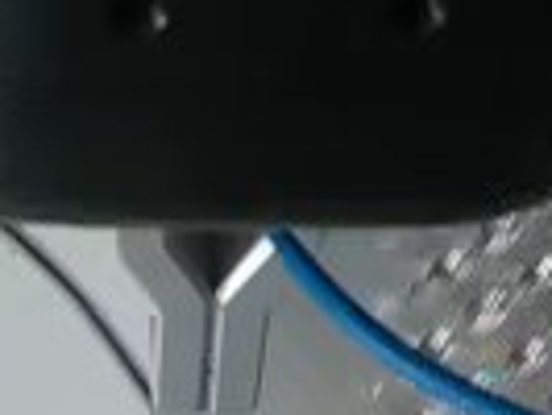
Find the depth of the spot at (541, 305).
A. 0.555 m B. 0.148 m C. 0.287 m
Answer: C
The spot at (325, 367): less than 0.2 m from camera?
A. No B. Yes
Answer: A
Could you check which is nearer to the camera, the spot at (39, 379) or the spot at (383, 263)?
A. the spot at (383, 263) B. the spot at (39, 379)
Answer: A
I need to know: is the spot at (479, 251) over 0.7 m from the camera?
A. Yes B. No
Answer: B
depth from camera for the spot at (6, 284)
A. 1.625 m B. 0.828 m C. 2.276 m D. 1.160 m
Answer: D
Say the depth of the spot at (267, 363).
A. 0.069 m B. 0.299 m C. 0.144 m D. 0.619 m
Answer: B
